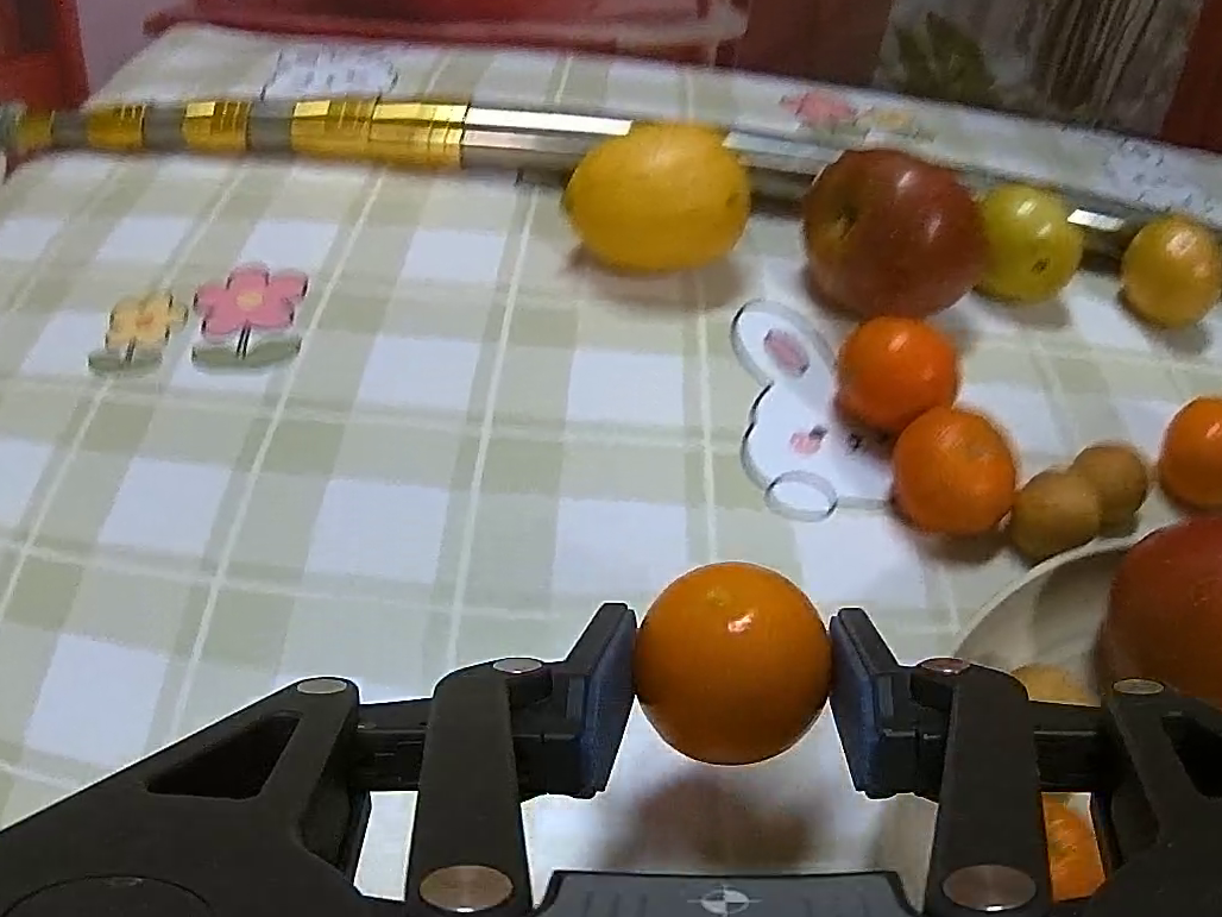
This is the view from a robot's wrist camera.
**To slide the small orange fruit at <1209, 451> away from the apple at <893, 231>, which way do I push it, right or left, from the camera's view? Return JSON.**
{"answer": "right"}

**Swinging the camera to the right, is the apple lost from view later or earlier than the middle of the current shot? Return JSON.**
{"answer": "later"}

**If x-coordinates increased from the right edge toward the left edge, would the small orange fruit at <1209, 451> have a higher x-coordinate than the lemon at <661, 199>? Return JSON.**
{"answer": "no"}

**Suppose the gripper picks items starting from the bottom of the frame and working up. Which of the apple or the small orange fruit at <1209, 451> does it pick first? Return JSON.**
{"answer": "the small orange fruit"}

